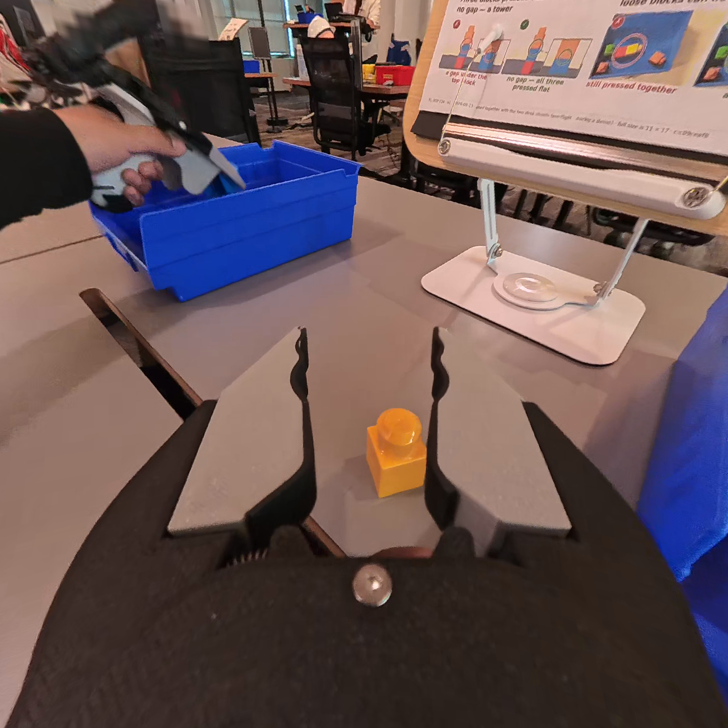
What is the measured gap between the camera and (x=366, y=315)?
361mm

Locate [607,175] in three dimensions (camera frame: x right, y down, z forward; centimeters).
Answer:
(17.0, -13.1, 22.2)

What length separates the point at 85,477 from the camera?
228 mm

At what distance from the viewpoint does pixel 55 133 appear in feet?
0.92

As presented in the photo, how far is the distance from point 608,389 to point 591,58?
254 mm

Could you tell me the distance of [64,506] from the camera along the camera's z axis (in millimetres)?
214

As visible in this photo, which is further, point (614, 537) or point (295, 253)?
point (295, 253)

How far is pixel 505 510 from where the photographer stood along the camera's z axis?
0.209 feet

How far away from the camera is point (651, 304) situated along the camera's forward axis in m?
0.38

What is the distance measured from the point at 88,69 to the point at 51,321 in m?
0.24

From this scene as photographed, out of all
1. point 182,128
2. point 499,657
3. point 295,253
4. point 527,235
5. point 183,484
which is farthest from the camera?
point 527,235

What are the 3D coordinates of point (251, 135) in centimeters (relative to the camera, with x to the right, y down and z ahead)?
(-62.6, -127.9, 182.0)

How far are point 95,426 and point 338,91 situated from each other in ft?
9.58

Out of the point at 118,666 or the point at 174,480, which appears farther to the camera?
the point at 174,480

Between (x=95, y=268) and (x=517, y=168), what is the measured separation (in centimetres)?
51.1

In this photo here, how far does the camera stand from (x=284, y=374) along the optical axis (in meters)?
0.10

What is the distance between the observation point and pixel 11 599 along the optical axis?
17.9cm

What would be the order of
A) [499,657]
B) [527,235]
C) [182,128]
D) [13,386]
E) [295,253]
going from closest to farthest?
1. [499,657]
2. [13,386]
3. [182,128]
4. [295,253]
5. [527,235]

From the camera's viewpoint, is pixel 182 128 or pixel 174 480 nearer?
pixel 174 480

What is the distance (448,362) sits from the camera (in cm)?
10.7

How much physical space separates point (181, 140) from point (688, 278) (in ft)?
2.12

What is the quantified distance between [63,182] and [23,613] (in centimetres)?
32.9

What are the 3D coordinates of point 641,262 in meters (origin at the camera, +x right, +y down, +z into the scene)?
(0.397, -0.145, 0.455)
